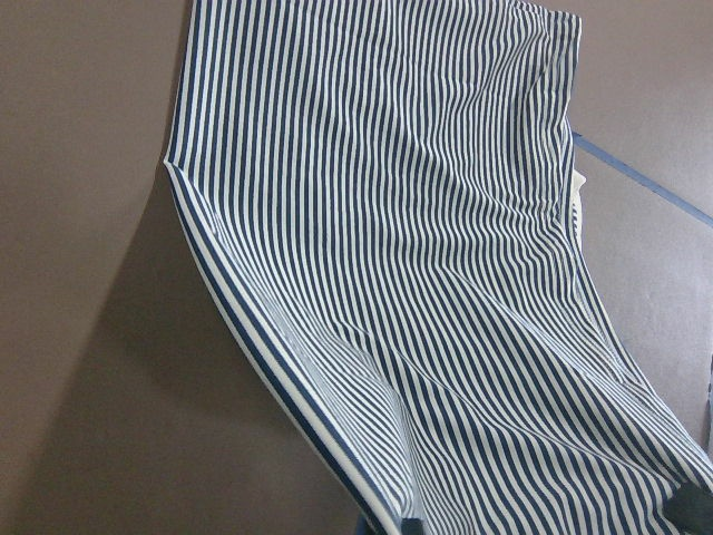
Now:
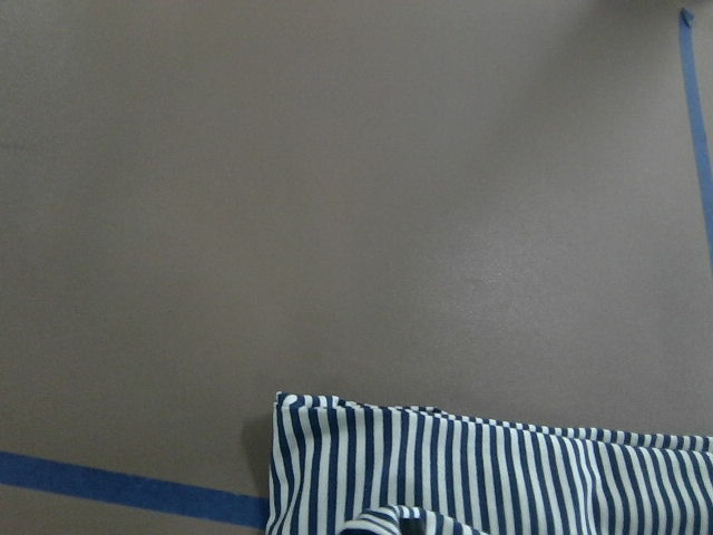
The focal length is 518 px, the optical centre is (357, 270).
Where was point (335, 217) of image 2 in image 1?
out of view
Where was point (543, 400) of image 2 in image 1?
out of view
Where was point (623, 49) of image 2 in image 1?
out of view
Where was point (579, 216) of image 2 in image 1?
out of view
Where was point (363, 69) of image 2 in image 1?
out of view
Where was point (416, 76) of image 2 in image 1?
out of view
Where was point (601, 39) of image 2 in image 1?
out of view
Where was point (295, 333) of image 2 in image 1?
out of view
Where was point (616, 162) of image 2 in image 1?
out of view
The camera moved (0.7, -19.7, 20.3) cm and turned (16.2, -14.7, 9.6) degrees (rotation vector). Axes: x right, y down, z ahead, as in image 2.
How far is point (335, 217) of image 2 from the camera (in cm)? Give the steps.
Same point in image 1: out of view, so can't triangulate
Depth by eye ≈ 23.8 cm
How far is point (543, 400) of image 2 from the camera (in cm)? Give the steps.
Same point in image 1: out of view, so can't triangulate
Depth by eye ≈ 22.4 cm
